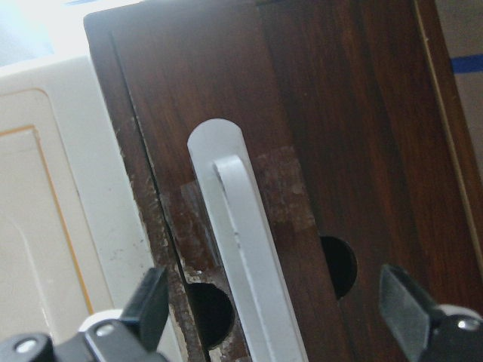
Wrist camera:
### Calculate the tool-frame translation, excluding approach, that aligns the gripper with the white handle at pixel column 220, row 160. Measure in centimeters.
left: 2.5, up: 4.4

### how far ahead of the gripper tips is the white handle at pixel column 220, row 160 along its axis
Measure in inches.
0.9

